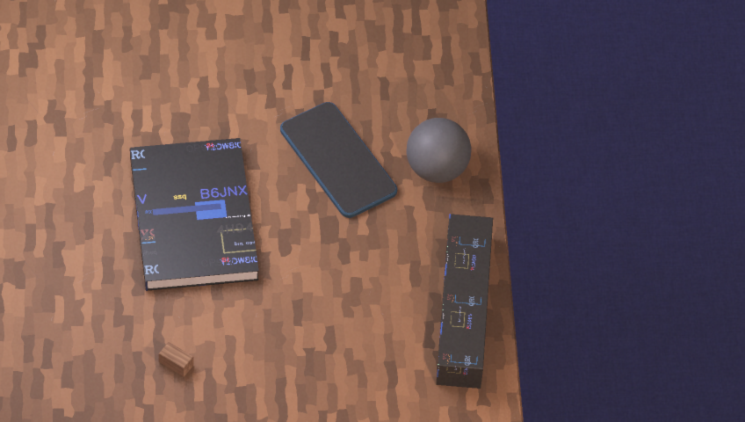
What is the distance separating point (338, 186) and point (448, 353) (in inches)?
10.16

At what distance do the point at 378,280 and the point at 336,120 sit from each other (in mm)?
209

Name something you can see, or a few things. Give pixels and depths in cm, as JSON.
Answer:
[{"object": "phone", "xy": [338, 159], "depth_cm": 350.7}, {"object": "block", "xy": [176, 359], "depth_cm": 334.0}]

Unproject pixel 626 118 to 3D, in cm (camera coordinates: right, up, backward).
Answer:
(35.1, 12.8, -447.3)

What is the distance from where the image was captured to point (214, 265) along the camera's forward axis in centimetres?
340.8

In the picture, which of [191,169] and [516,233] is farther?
[516,233]

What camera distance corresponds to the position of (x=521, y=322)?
4.27 meters

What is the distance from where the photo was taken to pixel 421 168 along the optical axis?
3464 mm

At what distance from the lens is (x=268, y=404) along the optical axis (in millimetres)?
3334

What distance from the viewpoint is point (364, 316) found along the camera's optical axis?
340.1 cm

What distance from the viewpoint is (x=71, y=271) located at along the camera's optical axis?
3.42m

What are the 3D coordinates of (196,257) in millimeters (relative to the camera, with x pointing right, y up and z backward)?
(-186, -49, -3413)

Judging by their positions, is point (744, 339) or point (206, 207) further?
point (744, 339)

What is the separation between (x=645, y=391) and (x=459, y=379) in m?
0.92

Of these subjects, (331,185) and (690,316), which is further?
(690,316)

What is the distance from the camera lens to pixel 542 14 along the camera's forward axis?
4.57 meters

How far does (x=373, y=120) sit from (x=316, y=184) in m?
0.11

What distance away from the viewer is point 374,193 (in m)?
3.48
